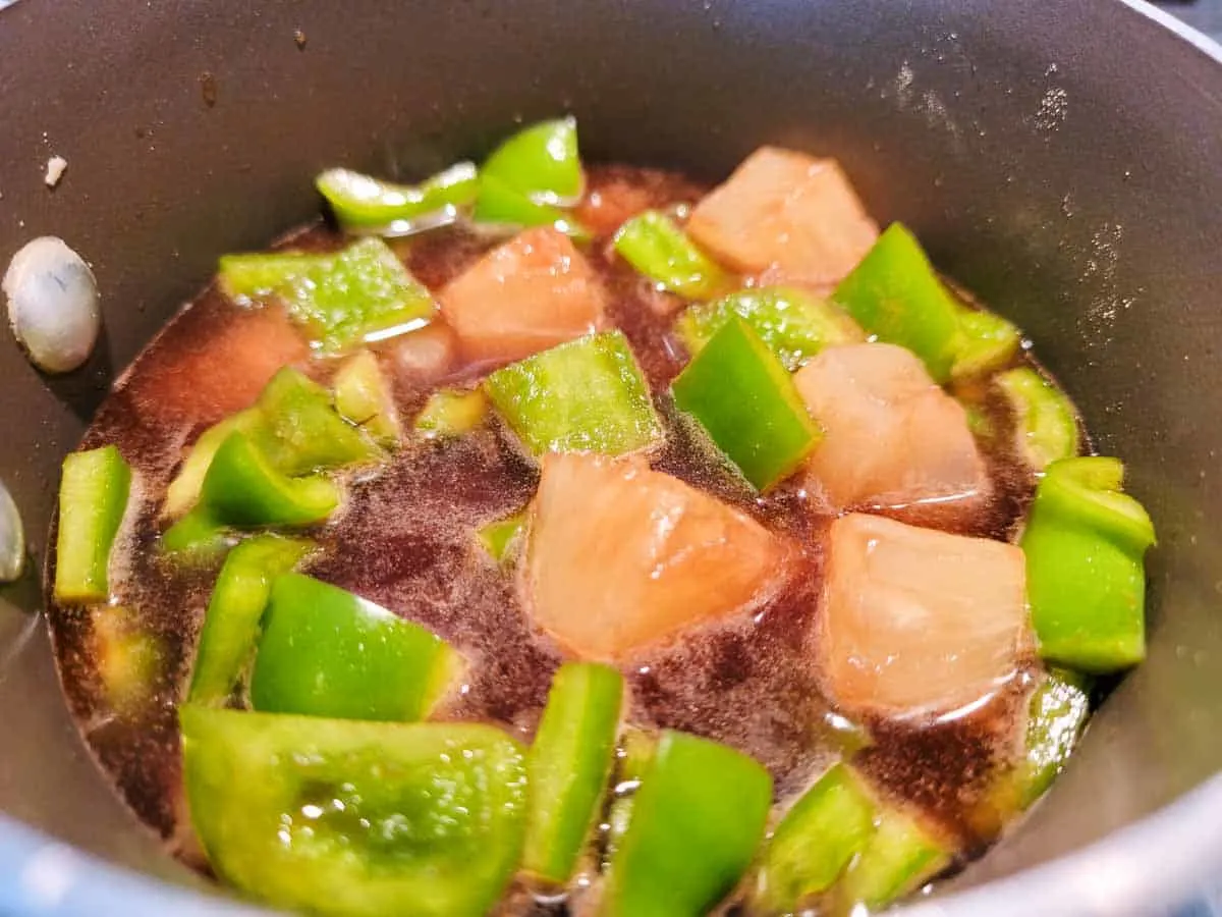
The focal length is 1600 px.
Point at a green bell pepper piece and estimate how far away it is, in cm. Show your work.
Location: (570, 765)
Edges: (544, 878), (593, 665)
Span in the image = √((593 - 544)² + (878 - 665)²) = 219 px
True span ≈ 2.6 cm
Distance from the camera = focal length · true span / span in the image = 1600 · 2.6 / 219 = 19.0 cm
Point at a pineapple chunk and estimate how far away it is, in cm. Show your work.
Location: (635, 555)
Edges: (528, 548), (784, 564)
Span in the image = √((784 - 528)² + (564 - 548)²) = 256 px
True span ≈ 3.4 cm
Distance from the camera = focal length · true span / span in the image = 1600 · 3.4 / 256 = 21.2 cm
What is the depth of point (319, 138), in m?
0.28
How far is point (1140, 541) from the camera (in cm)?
21.4
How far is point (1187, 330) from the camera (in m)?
0.23
